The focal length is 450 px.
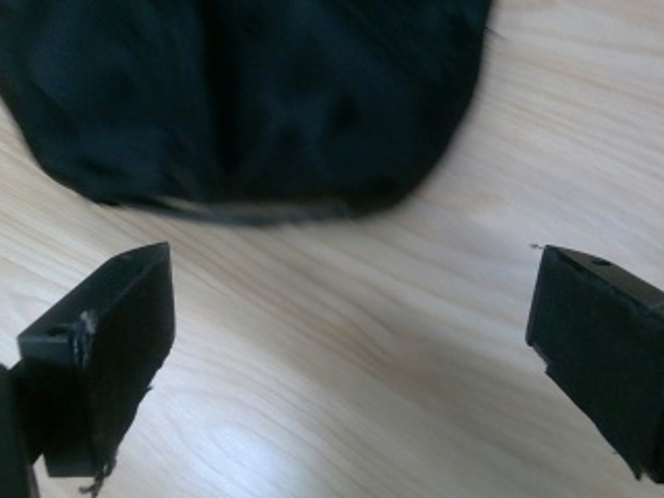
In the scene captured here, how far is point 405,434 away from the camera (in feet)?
0.534

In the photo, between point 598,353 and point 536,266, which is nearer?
point 598,353

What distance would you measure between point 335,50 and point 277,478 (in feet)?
0.557

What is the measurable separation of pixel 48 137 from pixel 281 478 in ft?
0.562

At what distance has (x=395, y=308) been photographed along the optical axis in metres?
0.174

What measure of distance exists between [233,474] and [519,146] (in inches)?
6.65

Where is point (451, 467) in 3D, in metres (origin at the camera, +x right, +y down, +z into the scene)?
(0.041, 0.077, 0.160)

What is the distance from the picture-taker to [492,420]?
0.535 ft

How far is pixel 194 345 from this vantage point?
0.566 feet

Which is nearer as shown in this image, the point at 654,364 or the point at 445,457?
the point at 654,364

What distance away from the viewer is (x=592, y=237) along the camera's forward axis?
17.8 cm

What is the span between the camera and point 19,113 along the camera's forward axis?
0.641 feet

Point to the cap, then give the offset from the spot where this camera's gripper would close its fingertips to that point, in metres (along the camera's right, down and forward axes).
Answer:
[231, 104], offset (-0.045, -0.067, 0.075)

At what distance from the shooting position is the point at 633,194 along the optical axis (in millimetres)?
181

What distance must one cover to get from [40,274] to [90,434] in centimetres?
14.7

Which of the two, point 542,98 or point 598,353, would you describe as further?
point 542,98

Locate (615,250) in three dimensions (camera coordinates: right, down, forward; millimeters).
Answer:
(107, 0, 176)

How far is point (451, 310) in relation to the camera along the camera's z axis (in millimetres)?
173
